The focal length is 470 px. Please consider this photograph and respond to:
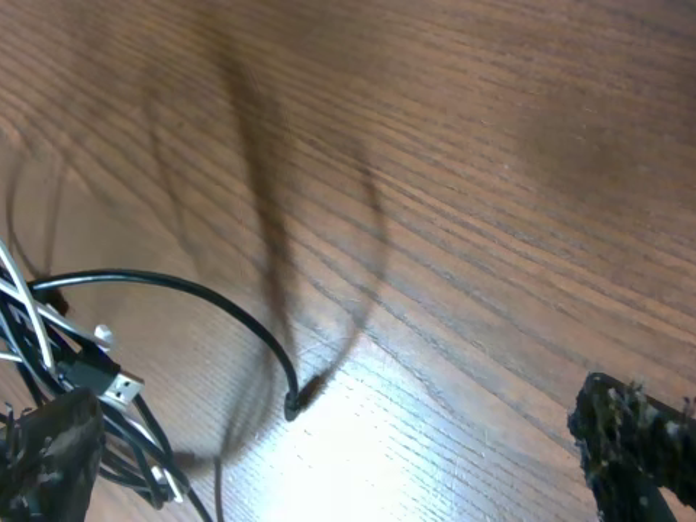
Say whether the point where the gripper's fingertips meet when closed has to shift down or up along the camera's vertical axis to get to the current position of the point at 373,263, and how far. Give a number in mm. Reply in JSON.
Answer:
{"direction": "up", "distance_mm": 33}

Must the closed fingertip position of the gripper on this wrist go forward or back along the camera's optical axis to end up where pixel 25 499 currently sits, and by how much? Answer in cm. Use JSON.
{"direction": "back", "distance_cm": 1.9}

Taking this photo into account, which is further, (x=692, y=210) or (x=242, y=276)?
(x=242, y=276)

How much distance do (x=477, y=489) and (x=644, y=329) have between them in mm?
104

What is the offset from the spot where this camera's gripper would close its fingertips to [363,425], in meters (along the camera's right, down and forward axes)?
(0.012, 0.052, 0.152)

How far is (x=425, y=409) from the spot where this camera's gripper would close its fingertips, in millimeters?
151

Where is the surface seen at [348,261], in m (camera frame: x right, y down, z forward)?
(0.000, 0.000, 0.250)

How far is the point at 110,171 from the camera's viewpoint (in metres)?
0.312

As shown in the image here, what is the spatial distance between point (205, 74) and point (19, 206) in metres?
0.191

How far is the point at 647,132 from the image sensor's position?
20.1 cm

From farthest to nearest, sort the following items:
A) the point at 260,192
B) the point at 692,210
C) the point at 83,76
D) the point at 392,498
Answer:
1. the point at 83,76
2. the point at 260,192
3. the point at 392,498
4. the point at 692,210

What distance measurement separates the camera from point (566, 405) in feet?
0.697

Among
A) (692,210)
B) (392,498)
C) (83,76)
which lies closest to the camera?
(692,210)

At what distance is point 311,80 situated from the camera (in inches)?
10.15

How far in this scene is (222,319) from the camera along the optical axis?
0.279m

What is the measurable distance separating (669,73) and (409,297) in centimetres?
14.6

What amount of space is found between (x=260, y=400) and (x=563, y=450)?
0.515ft

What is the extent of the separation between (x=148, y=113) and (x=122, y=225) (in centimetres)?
7.6

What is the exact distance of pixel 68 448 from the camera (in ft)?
0.265

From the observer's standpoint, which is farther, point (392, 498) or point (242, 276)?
point (242, 276)

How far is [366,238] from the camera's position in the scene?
0.807 feet

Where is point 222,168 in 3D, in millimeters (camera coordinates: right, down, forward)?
(-76, -55, 279)

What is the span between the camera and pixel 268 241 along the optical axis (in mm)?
267

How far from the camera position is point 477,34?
22.6 cm

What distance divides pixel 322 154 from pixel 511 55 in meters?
0.103

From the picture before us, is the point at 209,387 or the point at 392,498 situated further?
the point at 209,387

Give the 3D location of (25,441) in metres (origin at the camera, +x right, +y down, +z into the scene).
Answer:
(-0.050, 0.028, 0.069)
